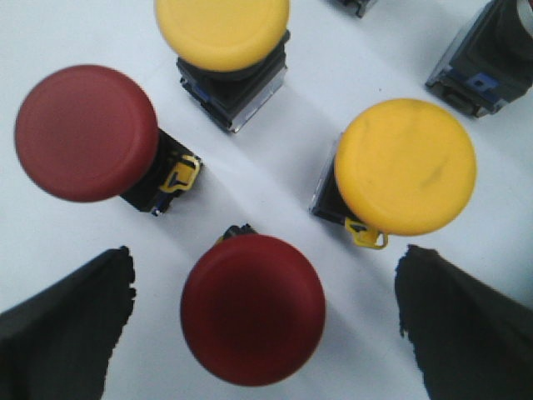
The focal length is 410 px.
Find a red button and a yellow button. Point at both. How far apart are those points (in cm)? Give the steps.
Red button: at (87, 137), depth ≈ 11.1 cm
Yellow button: at (405, 156), depth ≈ 11.1 cm
Offset in the image plane ≈ 8.6 cm
Depth offset = 11.1 - 11.1 = 0.0 cm
Total distance = √(offset in the image plane² + depth offset²) = √(8.6² + 0.0²) = 8.6 cm
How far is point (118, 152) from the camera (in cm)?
11.0
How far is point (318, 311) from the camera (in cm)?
10.7
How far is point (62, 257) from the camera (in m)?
0.181
